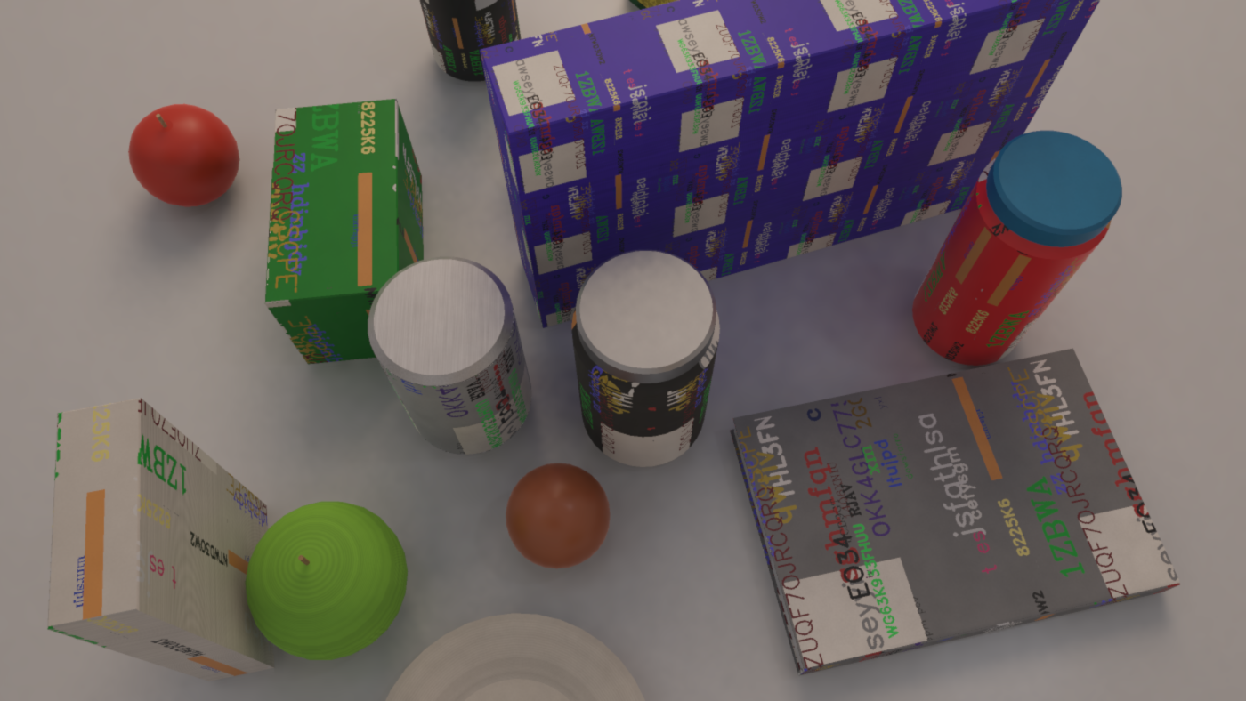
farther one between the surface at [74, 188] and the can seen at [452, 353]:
the surface at [74, 188]
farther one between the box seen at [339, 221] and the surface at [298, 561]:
the box seen at [339, 221]
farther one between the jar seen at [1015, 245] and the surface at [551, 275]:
the surface at [551, 275]
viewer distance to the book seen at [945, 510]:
21.4 inches
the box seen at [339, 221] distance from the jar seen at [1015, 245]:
14.2 inches
